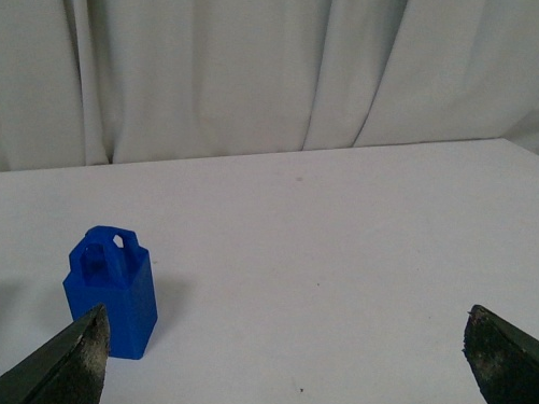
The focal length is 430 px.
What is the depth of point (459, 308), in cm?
36.0
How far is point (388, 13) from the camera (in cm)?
54.6
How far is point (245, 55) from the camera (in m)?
0.53
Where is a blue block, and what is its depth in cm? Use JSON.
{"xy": [112, 300], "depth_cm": 28.4}
